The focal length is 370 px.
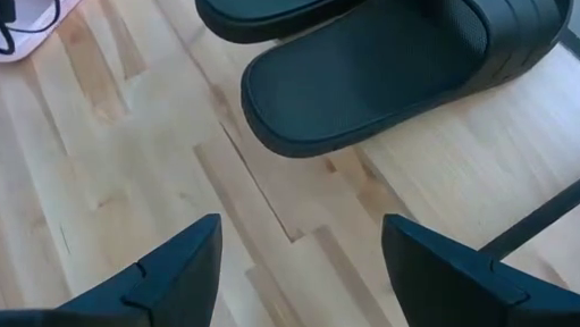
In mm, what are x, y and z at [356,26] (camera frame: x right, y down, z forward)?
(50, -103, 280)

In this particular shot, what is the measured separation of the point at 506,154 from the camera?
0.891ft

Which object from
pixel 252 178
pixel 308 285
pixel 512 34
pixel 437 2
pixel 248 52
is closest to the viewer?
pixel 512 34

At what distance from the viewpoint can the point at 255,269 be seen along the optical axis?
14.88 inches

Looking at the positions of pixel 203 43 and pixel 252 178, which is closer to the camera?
pixel 252 178

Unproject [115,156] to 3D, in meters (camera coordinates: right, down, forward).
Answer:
(-0.204, -0.009, 0.421)

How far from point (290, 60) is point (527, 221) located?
184 millimetres

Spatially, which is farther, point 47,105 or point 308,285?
point 47,105

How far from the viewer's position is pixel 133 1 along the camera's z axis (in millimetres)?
511

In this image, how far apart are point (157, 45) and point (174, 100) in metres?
0.090

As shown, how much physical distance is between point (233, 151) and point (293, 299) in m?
0.176

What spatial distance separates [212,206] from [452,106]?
0.256 metres

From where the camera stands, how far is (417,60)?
0.885ft

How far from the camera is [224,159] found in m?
0.423

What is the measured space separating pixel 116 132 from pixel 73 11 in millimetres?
210

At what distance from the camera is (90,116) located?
1.446ft

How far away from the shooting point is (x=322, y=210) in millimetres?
403

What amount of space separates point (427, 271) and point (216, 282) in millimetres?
52

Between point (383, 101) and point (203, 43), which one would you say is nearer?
point (383, 101)

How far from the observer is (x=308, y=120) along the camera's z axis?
9.83 inches

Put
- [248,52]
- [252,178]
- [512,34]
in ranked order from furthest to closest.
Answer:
[248,52] → [252,178] → [512,34]

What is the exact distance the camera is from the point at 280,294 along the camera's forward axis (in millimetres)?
369

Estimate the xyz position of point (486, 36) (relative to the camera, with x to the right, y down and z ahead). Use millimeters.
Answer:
(133, -86, 254)
